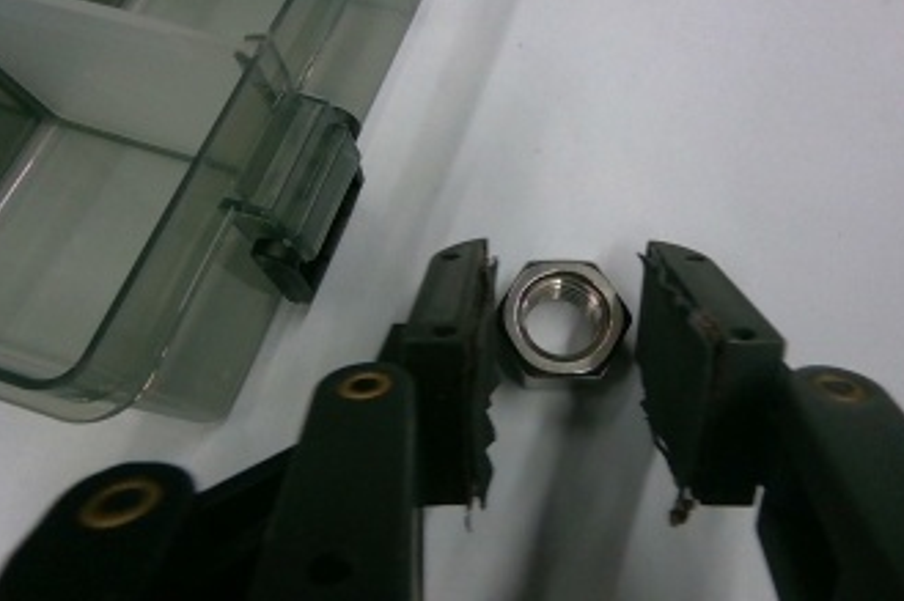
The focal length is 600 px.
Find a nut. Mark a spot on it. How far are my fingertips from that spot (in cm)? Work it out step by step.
Where the fingertips would meet: at (561, 311), depth ≈ 11.4 cm
Nut: at (553, 281), depth ≈ 9.9 cm
Ahead = object depth - fingertip depth = 9.9 - 11.4 = -1.5 cm
Right of the fingertips ≈ -0.3 cm
Down from the fingertips ≈ -0.6 cm
Total distance = sqrt(ahead^2 + right^2 + down^2) = sqrt((-1.5)^2 + (-0.3)^2 + (-0.6)^2) = 1.6 cm
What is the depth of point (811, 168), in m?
0.126
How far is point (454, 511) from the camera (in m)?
0.101
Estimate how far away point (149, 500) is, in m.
0.053
